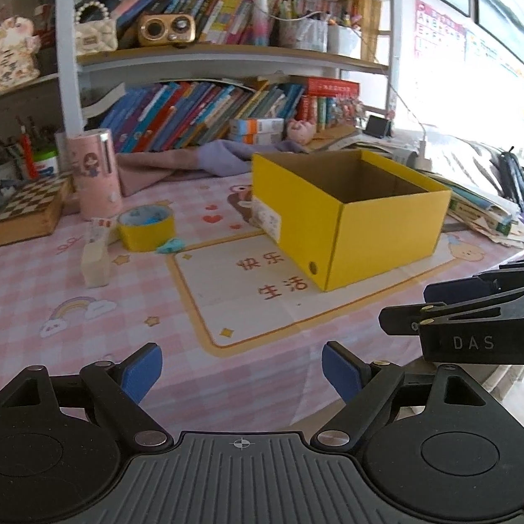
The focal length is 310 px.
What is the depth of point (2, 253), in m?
0.451
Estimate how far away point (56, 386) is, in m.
0.081
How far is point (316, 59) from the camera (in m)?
0.801
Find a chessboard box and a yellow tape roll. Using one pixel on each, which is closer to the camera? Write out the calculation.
Chessboard box: pixel (29, 209), depth ≈ 48.2 cm
Yellow tape roll: pixel (145, 228), depth ≈ 43.4 cm
Compare the depths: 43.4 < 48.2
Closer to the camera: yellow tape roll
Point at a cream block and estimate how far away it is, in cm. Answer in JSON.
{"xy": [96, 263], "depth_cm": 36.5}
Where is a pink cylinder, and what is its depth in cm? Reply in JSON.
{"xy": [95, 172], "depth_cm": 48.8}
